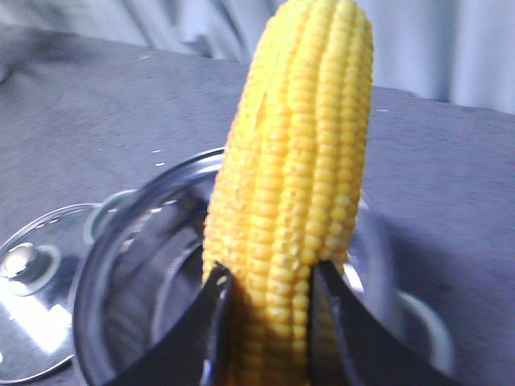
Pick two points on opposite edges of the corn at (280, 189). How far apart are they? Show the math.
Actual span ≈ 4.1 cm
Endpoints: (218, 174), (357, 209)
Apparent span = √((357 − 218)² + (209 − 174)²) = 143 px
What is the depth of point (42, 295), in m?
0.483
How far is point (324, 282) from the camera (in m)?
0.088
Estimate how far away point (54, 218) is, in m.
0.572
